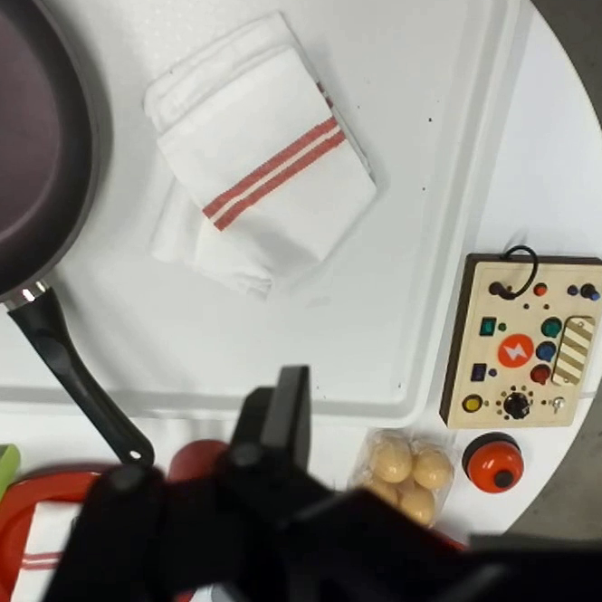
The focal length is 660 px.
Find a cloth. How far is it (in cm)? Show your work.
Position in the image: (272, 193)
Endpoints: (176, 65), (298, 274)
Size in the image = sqrt((298 - 176)**2 + (274 - 65)**2) = 242 px
Real size ~ 20.2 cm
Depth = focal length * real size / size in the image = 660 * 20.2 / 242 = 55.1 cm
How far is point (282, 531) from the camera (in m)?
0.097
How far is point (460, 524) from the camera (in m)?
0.818
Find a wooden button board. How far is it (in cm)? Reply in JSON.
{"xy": [520, 345], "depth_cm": 69.8}
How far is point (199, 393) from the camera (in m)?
0.682
